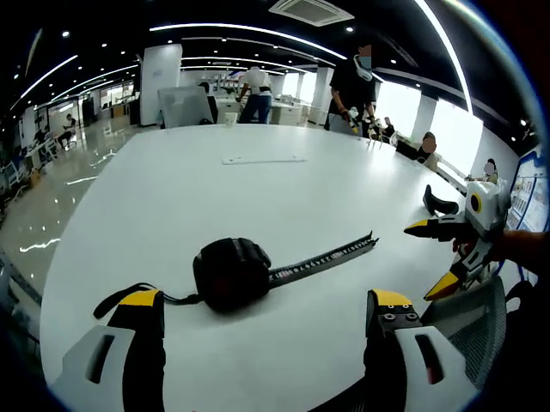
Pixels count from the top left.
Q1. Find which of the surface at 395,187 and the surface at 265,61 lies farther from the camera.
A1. surface at 265,61

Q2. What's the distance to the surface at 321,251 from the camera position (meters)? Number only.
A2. 0.308

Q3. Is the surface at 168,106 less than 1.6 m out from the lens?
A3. yes

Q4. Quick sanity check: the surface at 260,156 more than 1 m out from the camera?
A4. no

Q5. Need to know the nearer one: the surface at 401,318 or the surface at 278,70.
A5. surface at 401,318

